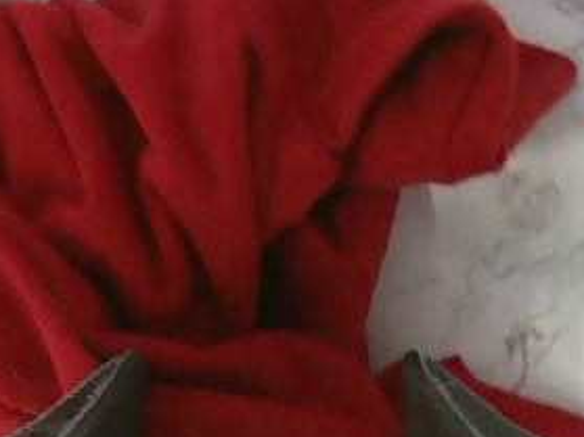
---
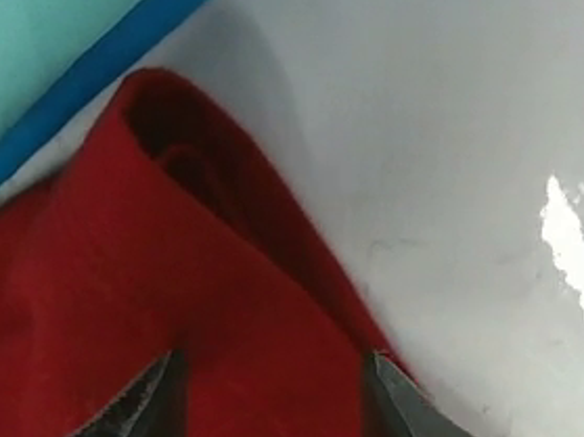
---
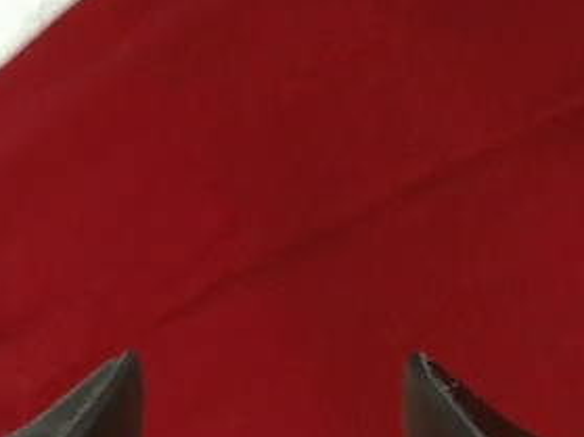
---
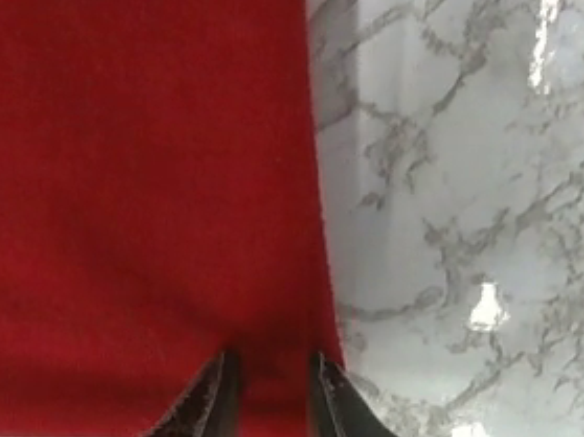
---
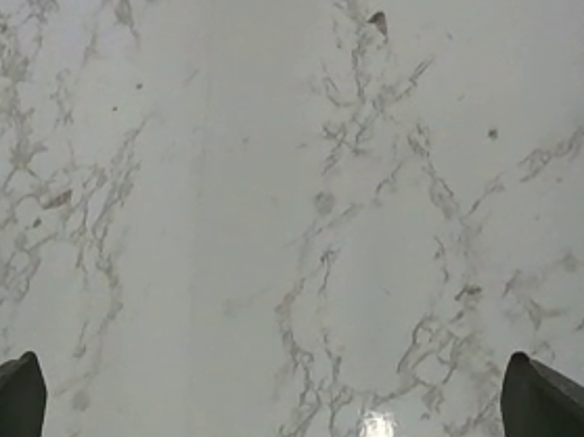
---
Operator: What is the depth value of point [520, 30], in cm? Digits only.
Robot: 42.7
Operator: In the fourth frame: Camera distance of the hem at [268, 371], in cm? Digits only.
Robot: 15.9
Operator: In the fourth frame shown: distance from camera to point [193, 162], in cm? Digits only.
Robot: 14.3
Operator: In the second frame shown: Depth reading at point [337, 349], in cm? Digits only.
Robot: 16.4
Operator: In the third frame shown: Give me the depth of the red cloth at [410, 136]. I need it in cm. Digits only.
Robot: 27.0
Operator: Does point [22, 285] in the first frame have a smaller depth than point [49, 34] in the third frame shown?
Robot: Yes.
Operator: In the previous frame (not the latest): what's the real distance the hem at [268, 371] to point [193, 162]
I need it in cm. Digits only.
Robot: 4.5
